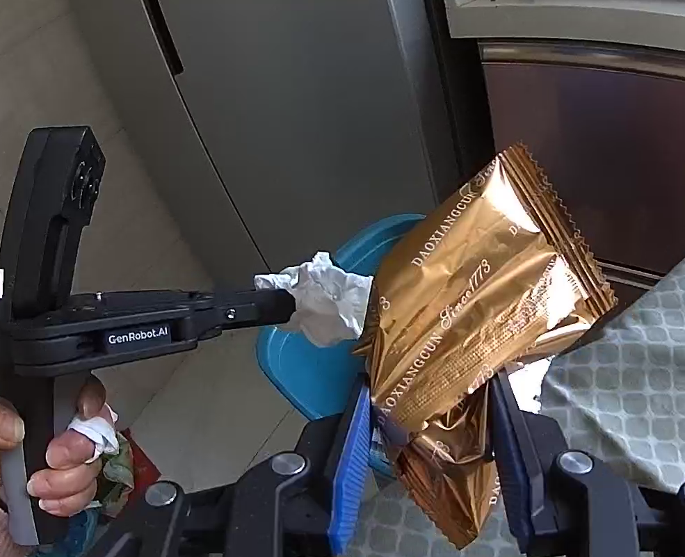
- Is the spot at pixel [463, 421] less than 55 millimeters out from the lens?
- No.
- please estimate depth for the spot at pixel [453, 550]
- 129 millimeters.
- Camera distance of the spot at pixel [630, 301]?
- 542 millimeters.
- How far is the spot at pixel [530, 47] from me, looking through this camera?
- 403 millimeters.
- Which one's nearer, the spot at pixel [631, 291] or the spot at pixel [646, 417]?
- The spot at pixel [646, 417].
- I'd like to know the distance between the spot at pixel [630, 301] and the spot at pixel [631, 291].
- 22 millimeters.
